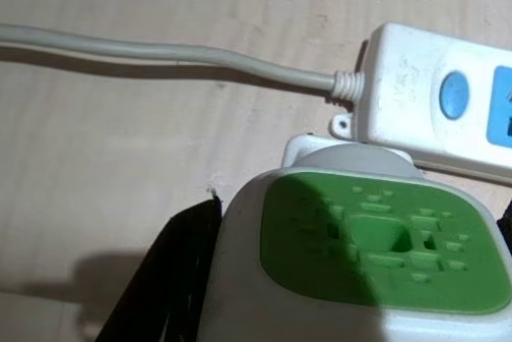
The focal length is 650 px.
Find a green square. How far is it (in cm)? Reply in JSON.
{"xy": [371, 241], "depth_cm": 9.0}
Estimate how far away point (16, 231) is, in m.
0.274
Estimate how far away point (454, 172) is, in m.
0.296
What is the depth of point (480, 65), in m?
0.280
